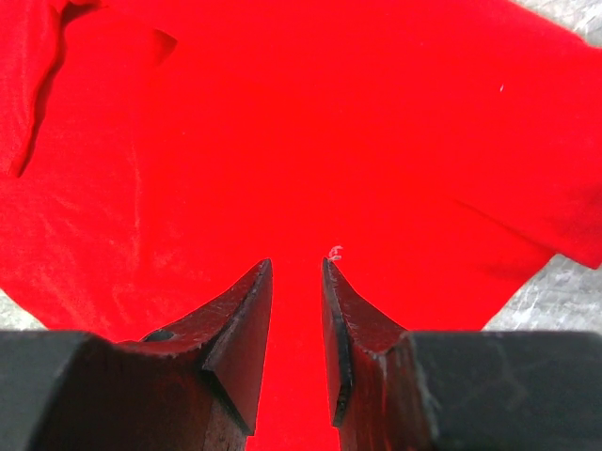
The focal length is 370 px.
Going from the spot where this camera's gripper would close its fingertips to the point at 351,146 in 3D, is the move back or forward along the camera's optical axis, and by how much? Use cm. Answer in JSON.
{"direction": "forward", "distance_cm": 7.2}

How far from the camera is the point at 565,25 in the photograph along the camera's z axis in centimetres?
18.4

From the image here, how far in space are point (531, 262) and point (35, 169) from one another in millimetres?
354

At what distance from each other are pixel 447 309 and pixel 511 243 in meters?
0.053

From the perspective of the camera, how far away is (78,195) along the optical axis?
0.280m

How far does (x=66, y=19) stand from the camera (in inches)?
9.81

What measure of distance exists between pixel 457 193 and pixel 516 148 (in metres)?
0.037

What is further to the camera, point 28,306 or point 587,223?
point 28,306

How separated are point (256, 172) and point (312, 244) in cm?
5.9

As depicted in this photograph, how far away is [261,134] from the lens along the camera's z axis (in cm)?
23.4

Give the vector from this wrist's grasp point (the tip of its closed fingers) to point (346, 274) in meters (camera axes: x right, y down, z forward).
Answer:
(0.030, 0.014, 0.087)

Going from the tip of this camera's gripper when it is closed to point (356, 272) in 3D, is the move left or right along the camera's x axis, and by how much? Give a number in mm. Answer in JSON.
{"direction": "right", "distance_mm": 36}

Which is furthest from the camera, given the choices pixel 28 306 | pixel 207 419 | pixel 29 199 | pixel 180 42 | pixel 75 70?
pixel 28 306

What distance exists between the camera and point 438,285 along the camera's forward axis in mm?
222

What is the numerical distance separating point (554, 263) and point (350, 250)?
115 millimetres

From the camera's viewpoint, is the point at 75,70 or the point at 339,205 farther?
the point at 75,70

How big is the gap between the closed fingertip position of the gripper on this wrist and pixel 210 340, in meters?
0.079

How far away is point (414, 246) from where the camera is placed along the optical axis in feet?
0.729

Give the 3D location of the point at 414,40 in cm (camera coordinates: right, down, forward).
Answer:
(5.8, -9.9, 19.9)

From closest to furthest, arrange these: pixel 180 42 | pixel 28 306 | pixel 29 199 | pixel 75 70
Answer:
pixel 180 42
pixel 75 70
pixel 29 199
pixel 28 306

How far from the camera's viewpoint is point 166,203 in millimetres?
261

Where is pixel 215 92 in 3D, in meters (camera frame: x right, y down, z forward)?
(-0.059, -0.084, 0.236)

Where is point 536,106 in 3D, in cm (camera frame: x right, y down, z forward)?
(11.8, -6.1, 18.9)

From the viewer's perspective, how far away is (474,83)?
0.196 m

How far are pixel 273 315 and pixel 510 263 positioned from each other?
0.499 ft

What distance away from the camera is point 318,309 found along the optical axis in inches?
9.65

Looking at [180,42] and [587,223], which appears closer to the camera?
[587,223]
